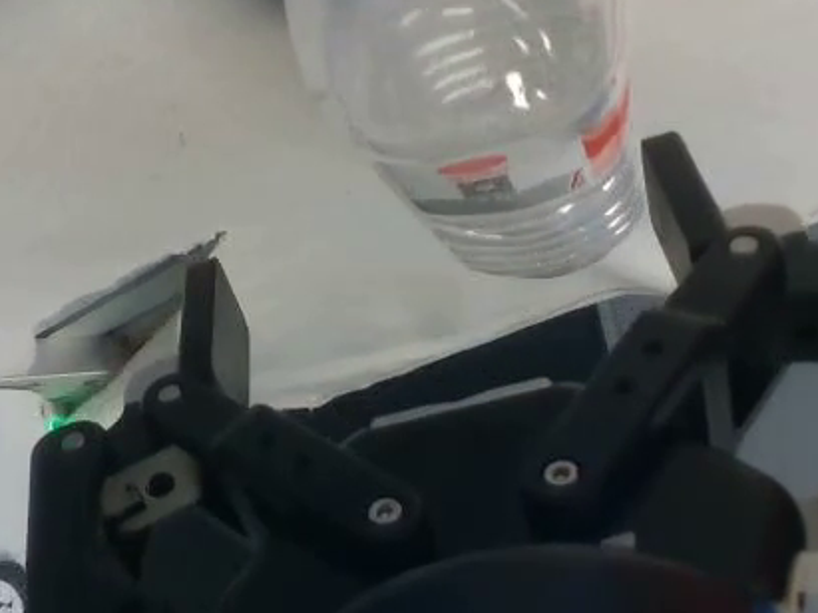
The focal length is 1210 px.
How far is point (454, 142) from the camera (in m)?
0.235
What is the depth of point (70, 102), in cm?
32.5
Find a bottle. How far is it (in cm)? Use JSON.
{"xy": [474, 74], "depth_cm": 21.7}
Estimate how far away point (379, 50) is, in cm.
21.4
